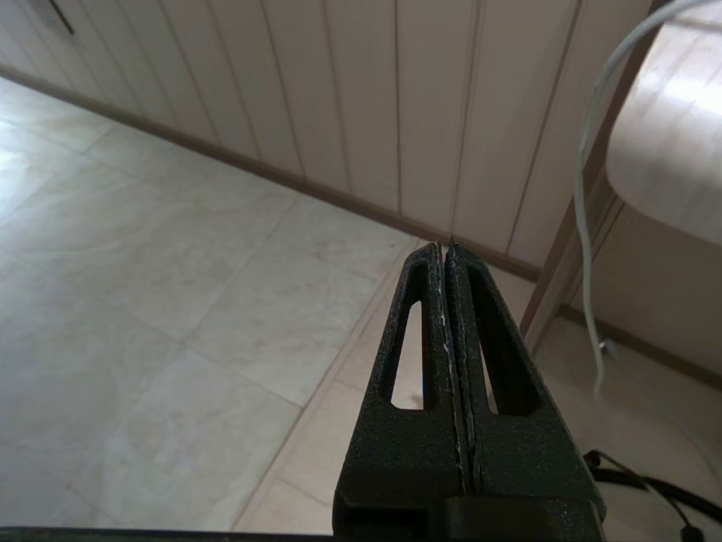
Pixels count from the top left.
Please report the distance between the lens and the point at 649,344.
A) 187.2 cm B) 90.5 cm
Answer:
B
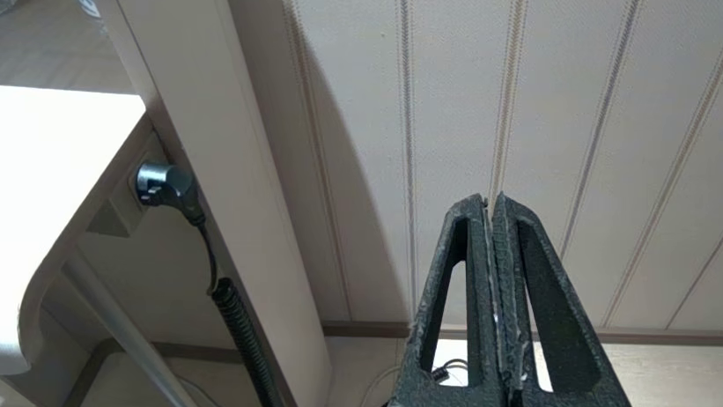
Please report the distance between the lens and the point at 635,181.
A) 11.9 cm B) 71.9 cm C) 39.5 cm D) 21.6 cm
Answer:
B
